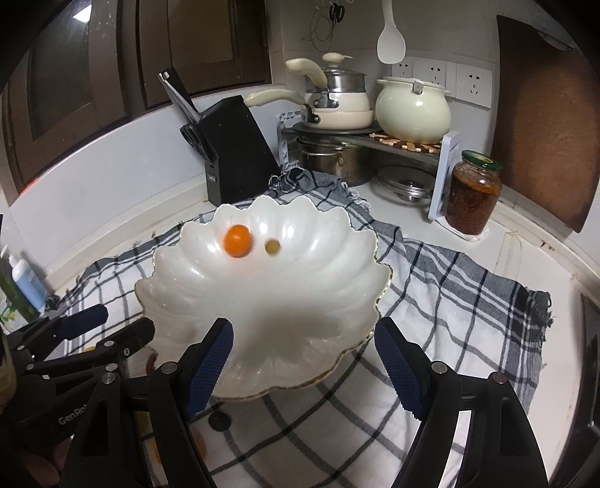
Prompt: Give the range difference of the spot at pixel (211, 313) relative to the spot at pixel (307, 371). Answer in centimeters. Roughly is fine. Tell me briefly.
Response: Estimated 9 cm.

Prompt: what is distance of the spot at pixel (173, 254) to the camera
Answer in centimeters. Roughly is fine. Tell me briefly.
Response: Roughly 28 cm from the viewpoint.

Prompt: Which of the spot at pixel (450, 160) and the spot at pixel (279, 332) is at the greater distance from the camera? Tell me briefly.
Response: The spot at pixel (450, 160), I'd say.

